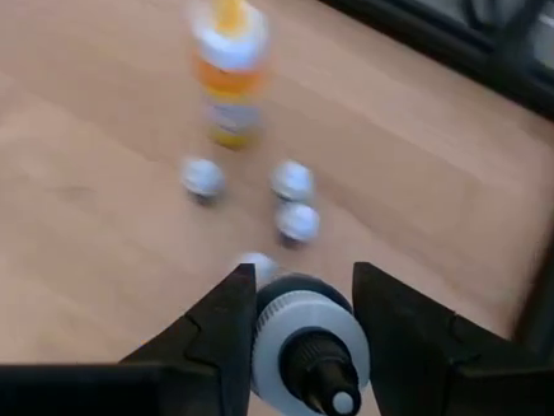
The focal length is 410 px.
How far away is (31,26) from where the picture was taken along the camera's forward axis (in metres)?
0.275

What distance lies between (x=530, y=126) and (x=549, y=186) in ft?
0.138

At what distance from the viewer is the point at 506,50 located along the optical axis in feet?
0.867

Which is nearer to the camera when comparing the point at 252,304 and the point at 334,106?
the point at 252,304

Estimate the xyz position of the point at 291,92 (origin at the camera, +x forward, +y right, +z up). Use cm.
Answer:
(27.4, 0.9, 7.7)

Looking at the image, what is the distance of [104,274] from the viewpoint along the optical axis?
238 millimetres

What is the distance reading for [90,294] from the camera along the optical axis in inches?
9.24

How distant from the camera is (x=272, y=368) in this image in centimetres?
8.6

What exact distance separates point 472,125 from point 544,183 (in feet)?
0.193

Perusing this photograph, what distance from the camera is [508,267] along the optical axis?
0.254 m

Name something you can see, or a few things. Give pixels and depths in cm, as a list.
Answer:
- small white-capped bottle (301,341): 8.5 cm

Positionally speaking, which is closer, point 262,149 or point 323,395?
point 323,395

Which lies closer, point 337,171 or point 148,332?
point 148,332

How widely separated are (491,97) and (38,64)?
1.004 ft

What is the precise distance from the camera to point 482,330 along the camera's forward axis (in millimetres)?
69

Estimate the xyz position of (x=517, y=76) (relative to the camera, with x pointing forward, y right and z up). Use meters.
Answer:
(0.263, 0.152, 0.083)

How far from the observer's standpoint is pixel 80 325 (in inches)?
9.07

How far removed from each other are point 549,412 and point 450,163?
0.246 metres
